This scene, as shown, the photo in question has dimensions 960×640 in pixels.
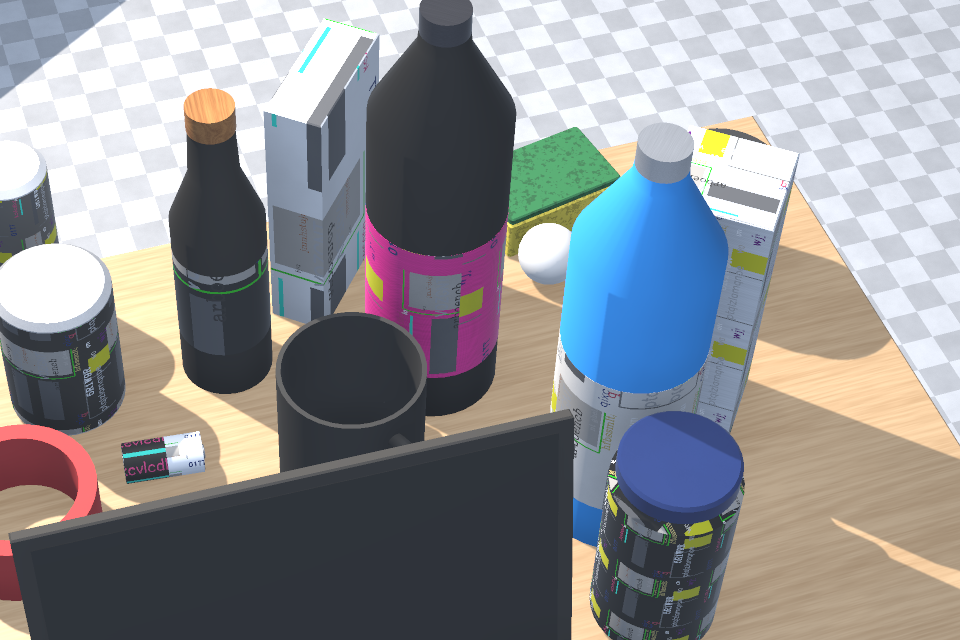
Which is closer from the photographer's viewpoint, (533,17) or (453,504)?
(453,504)

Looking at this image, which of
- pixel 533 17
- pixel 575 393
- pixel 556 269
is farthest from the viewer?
pixel 533 17

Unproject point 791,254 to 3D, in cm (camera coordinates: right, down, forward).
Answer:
(22.2, -4.7, 145.1)

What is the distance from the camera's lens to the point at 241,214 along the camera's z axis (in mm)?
1235

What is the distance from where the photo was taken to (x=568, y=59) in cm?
269.0

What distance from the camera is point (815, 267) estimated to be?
56.83 inches

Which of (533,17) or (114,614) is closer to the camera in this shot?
(114,614)

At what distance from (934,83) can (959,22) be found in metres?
0.136

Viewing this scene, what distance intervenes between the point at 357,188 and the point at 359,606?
1.099 ft

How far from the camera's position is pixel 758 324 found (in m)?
1.302

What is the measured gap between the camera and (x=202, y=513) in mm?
1056

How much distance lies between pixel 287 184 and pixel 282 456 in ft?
0.569

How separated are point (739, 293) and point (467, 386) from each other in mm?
206

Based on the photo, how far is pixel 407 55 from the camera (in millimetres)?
1158

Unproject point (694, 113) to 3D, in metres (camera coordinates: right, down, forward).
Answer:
(0.277, -0.267, 2.633)

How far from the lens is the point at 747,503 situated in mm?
1305

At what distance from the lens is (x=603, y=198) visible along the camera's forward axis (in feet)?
3.647

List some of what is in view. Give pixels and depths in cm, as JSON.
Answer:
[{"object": "ball", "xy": [545, 253], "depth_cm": 138.9}, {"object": "jar", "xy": [666, 528], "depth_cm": 112.7}]
